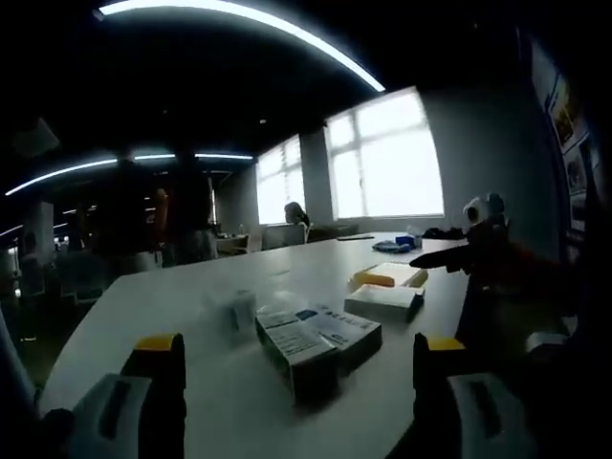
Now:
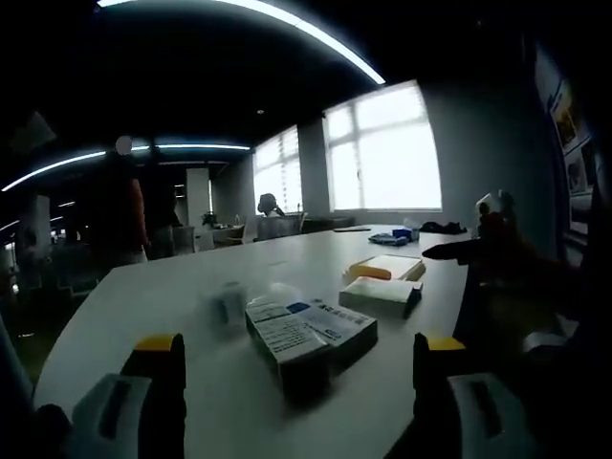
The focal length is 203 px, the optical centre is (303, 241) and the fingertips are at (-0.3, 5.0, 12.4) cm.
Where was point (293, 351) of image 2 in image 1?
[304, 353]
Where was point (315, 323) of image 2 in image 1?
[322, 329]
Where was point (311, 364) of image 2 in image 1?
[321, 365]
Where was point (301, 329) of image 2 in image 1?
[310, 334]
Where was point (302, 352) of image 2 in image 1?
[312, 355]
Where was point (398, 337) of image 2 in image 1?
[401, 340]
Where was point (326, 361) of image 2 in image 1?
[334, 364]
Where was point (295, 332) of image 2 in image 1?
[305, 337]
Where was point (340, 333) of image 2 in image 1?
[347, 337]
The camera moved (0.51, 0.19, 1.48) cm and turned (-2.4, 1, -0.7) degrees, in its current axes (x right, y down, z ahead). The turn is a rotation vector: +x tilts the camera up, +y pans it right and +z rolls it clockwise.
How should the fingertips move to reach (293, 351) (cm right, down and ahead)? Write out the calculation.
Same point in image 1: (304, 353)
Lens distortion: too large to triangulate
Depth by eye ~ 16.1 cm
Right of the camera ~ -0.8 cm
Down from the camera ~ 9.7 cm
From the fingertips = (right, down, depth) - fingertips = (-0.8, 9.7, 16.1) - (-0.3, 5.0, 12.4) = (-0.5, 4.7, 3.7) cm
Between the fingers? no
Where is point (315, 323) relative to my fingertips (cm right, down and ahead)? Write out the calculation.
Same point in image 1: (322, 329)
Lens distortion: small
Without the rotation = (322, 329) rotated by (2.4, -1, 0.7) degrees = (317, 319)
Disparity in y = 319 - 323 = -4 px, too small to triangulate
Depth by eye ~ 24.4 cm
Right of the camera ~ 1.5 cm
Down from the camera ~ 10.5 cm
From the fingertips = (right, down, depth) - fingertips = (1.5, 10.5, 24.4) - (-0.3, 5.0, 12.4) = (1.8, 5.5, 12.0) cm
Between the fingers? no
